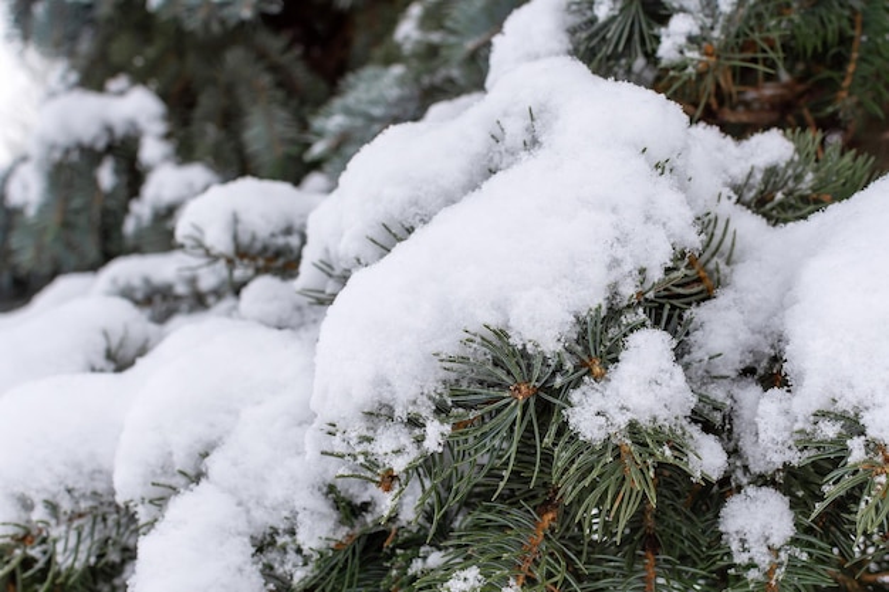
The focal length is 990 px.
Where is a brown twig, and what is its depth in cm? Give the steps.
Pixel: (537, 540)
Opposite edges: (519, 587), (553, 500)
Apparent size = sqrt((553 - 519)^2 + (587 - 500)^2) = 93 px
Physical size ≈ 3.6 cm
Distance from the camera = focal length * physical size / apparent size = 990 * 3.6 / 93 = 38.3 cm
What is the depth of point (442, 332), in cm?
36.9
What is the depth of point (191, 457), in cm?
43.7
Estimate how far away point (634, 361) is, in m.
0.353
